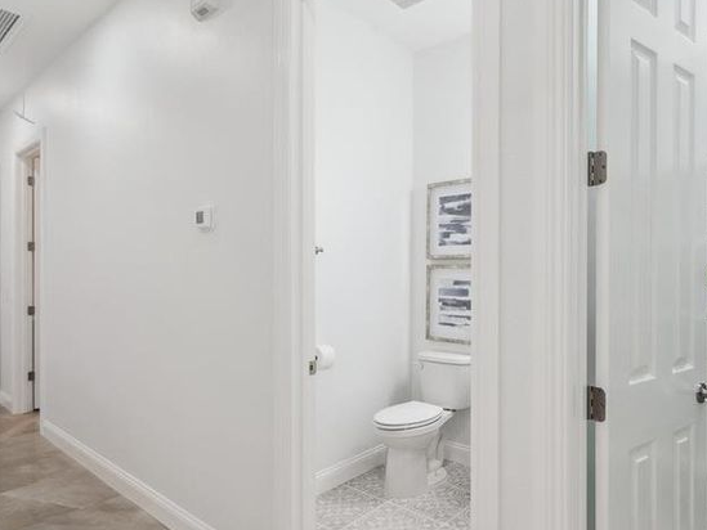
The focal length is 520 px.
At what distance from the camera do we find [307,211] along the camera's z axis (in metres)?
1.93

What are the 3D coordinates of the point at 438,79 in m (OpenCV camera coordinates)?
(0.57, -1.22, 3.37)

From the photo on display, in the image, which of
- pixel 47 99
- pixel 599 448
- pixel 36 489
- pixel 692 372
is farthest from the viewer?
pixel 47 99

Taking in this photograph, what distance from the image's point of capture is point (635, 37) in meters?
1.24

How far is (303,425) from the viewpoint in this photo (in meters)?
1.93

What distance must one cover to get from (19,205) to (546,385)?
4.93 metres

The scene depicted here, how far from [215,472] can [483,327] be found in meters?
1.55

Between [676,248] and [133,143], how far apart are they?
8.64 ft

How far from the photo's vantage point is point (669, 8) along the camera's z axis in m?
1.36

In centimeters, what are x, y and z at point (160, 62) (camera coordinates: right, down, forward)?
(-93, -100, 269)

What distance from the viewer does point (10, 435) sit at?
4.22m

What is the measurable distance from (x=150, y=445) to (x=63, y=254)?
1.67 meters

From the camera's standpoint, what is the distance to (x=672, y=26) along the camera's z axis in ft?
4.51

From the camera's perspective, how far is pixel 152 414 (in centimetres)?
275

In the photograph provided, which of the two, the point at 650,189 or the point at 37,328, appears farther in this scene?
the point at 37,328

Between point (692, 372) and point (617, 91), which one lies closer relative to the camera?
point (617, 91)

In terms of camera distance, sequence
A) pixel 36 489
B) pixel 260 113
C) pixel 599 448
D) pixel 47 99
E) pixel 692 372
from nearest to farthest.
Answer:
pixel 599 448 → pixel 692 372 → pixel 260 113 → pixel 36 489 → pixel 47 99

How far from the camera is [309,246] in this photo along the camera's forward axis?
1949 mm

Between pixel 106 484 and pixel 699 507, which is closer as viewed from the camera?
pixel 699 507

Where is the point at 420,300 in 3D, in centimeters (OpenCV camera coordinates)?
(47, 24, 346)

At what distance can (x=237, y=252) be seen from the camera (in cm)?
216

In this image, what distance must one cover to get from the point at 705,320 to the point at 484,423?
0.82m

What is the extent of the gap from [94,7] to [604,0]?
9.77 ft
